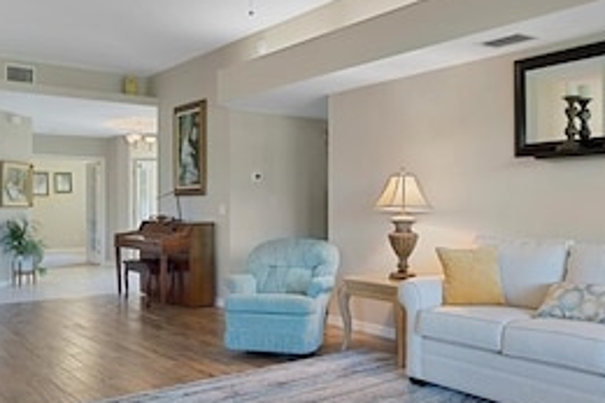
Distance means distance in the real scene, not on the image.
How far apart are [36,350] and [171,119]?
148 inches

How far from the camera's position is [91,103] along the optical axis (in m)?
7.84

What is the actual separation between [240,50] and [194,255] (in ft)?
7.62

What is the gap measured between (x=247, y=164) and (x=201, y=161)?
0.65m

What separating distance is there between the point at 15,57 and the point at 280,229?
12.3ft

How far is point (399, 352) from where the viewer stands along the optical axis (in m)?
4.11

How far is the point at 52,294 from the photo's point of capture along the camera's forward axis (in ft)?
25.3

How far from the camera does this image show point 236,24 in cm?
599

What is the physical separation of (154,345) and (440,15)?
3337 mm

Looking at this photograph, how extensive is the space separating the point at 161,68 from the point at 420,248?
4.55 meters

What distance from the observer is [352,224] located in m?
5.59

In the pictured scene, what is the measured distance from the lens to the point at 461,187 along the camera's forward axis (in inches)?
180

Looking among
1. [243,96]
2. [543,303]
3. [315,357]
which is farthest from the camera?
[243,96]

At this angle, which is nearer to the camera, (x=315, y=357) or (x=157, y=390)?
(x=157, y=390)

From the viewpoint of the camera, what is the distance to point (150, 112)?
8492 millimetres

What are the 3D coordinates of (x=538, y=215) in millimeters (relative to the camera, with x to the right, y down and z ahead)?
(1648, 104, 4045)

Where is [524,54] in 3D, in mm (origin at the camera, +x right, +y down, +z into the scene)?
(1553, -1010, 4089)

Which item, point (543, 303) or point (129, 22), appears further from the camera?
point (129, 22)

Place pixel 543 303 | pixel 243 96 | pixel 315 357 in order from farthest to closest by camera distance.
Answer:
pixel 243 96, pixel 315 357, pixel 543 303

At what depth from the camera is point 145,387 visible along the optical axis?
3.71 m

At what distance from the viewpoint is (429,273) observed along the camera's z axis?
4786mm

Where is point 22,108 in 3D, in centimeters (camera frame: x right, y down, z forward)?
(-384, -126, 835)

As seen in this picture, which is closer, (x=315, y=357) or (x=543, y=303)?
(x=543, y=303)
